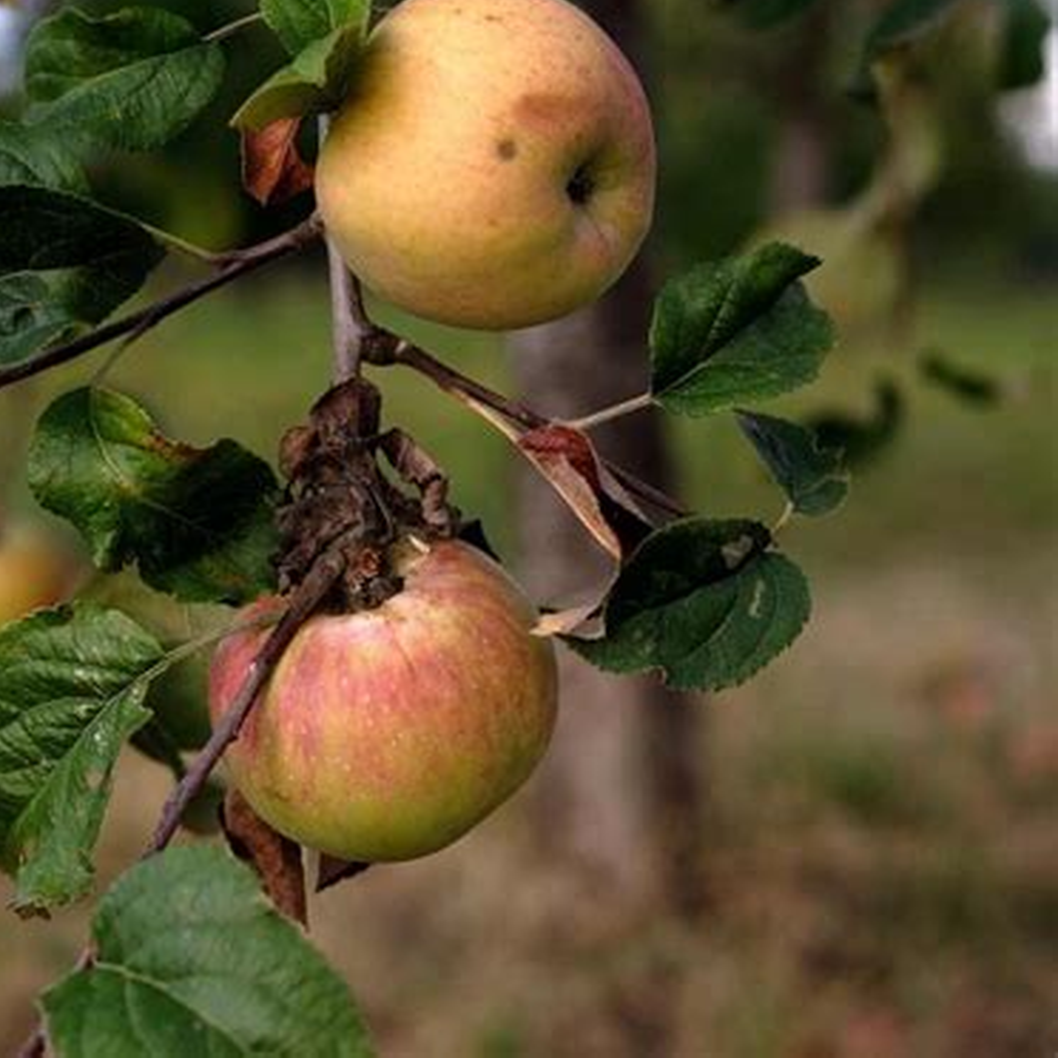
[request] how far away is point x=789, y=288 from the camera in this shot
No need to be exact. Write numbers in words.
[reply] Sixty-six centimetres
[request] What depth would a depth sensor at the camera report for the green leaf at x=41, y=740? No need to be exact. Write numbers in words.
[reply] Sixty-two centimetres
[request] So how far away from us is the apple at x=490, y=157 in this picture? No need to be exact. Write numbers in words.
[reply] Sixty-one centimetres
[request] Tell me if the branch at x=152, y=311 is nearer to the camera than 200 centimetres. Answer yes or no.
[reply] Yes
